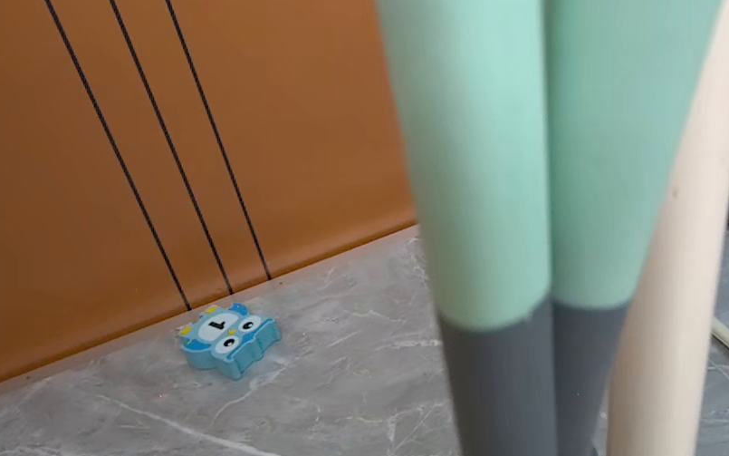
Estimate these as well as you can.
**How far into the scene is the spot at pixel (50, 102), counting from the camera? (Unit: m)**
0.536 metres.

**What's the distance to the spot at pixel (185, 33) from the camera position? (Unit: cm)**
53.2 centimetres.

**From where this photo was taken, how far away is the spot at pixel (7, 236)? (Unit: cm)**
57.6 centimetres.

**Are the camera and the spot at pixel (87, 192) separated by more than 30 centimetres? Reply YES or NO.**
YES.

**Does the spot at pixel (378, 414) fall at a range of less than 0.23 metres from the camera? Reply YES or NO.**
NO.

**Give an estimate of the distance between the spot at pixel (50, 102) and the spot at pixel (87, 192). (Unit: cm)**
7.3 centimetres.

